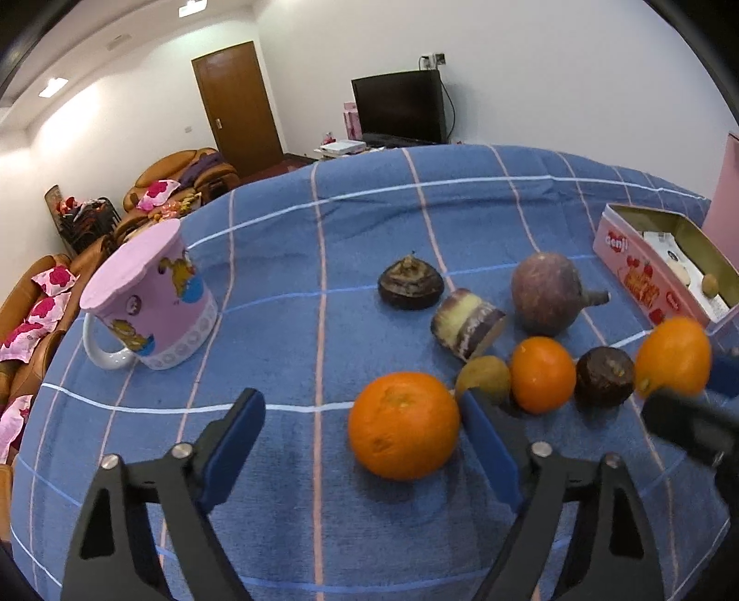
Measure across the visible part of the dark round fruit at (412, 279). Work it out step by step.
Actual span ≈ 3.5 cm
Edges: (398, 308), (423, 261)
Span in pixels = √((423 − 398)² + (308 − 261)²) = 53 px
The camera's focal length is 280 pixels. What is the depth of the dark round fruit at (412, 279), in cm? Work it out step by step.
Distance = focal length × actual span / span in pixels = 280 × 3.5 / 53 = 18.5 cm
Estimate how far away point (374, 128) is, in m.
1.611
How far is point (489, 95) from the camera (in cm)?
95.4
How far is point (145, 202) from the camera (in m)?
2.237
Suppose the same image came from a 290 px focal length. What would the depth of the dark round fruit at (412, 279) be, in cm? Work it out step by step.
Distance = focal length × actual span / span in pixels = 290 × 3.5 / 53 = 19.2 cm
